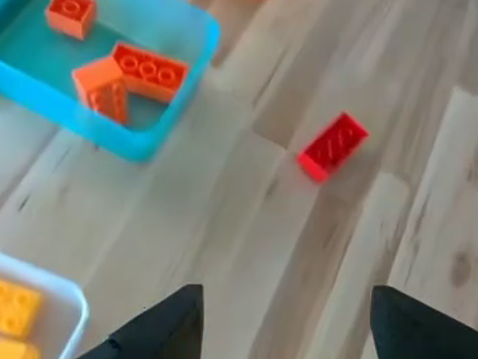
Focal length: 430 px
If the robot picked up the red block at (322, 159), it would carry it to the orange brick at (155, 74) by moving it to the left in the frame.
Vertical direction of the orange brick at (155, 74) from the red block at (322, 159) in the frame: up
